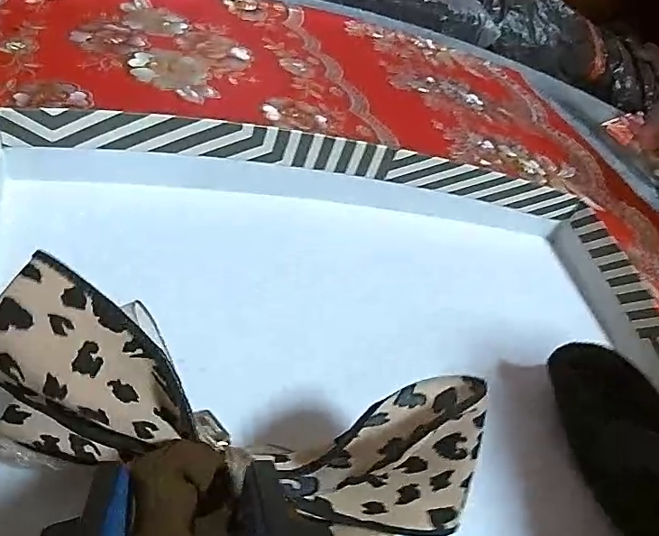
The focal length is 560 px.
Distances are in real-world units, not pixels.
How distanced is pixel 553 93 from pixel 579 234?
44.6 cm

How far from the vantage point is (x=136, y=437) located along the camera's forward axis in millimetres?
122

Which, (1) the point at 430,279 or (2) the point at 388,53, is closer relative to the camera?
(1) the point at 430,279

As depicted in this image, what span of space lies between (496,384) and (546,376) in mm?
38

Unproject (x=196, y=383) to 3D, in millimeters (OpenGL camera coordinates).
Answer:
(-43, -37, -173)

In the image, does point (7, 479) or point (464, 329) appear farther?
point (464, 329)

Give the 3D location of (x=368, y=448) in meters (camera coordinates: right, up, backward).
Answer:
(0.011, -0.046, -0.140)

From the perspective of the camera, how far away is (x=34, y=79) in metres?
0.279

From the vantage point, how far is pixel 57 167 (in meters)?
0.210

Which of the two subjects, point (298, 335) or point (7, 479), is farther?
point (298, 335)

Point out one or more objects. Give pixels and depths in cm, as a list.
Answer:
- leopard bow [102,365]: 11.9 cm
- wide white tray [278,269]: 22.5 cm

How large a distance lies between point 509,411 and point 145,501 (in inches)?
6.49

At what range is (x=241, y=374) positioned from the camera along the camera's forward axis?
0.183 metres

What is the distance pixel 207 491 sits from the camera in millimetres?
115

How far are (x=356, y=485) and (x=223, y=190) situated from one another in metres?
0.149

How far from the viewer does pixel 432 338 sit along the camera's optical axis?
0.766ft

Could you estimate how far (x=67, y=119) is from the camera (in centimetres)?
20.0

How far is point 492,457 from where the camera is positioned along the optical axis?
0.661ft
